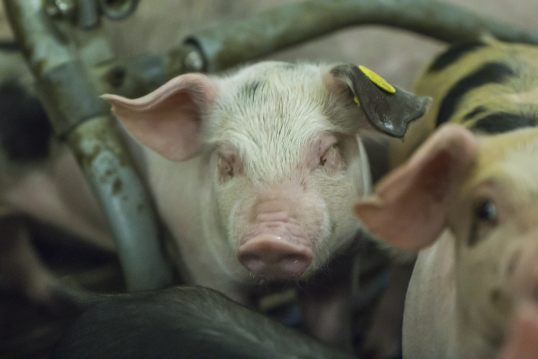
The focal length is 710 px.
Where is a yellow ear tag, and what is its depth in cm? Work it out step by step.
Location: (377, 80)
Edges: (358, 66), (395, 91)
Size in pixels = sqrt((395 - 358)**2 + (91 - 66)**2) = 45 px
Physical size ~ 2.9 cm
Distance = focal length * physical size / size in pixels = 710 * 2.9 / 45 = 45.8 cm
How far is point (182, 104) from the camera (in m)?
0.54
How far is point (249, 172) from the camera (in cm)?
48.5
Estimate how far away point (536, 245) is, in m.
0.32
